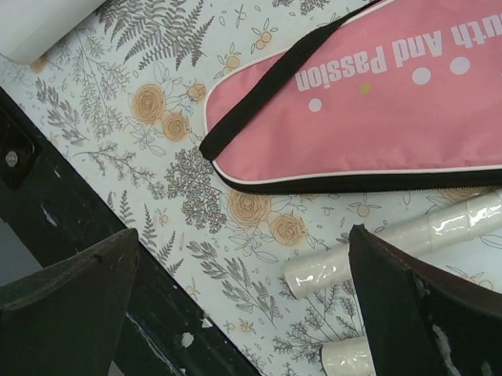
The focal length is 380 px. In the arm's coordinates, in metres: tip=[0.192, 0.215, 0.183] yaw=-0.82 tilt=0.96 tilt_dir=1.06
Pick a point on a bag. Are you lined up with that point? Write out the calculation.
Bag: pixel (421, 91)
Where the gripper would land, going straight down: (330, 216)
Offset right in the image ≈ 0.068 m
Offset up in the image ≈ 0.090 m
Image right, in the arm's axes = (cos(yaw), sin(yaw)) = (cos(-0.82), sin(-0.82)) = (0.682, -0.731)
Image up, in the arm's axes = (-sin(yaw), cos(yaw)) = (0.731, 0.682)
Move = offset right * image right + offset up * image up = 0.068 * (0.682, -0.731) + 0.090 * (0.731, 0.682) = (0.112, 0.012) m
Target = tip + move = (0.192, 0.215) + (0.112, 0.012) = (0.304, 0.227) m
Length of the move = sqrt(0.112^2 + 0.012^2) = 0.113 m
Lined up (within 0.02 m)? 0.113 >= 0.02, so no
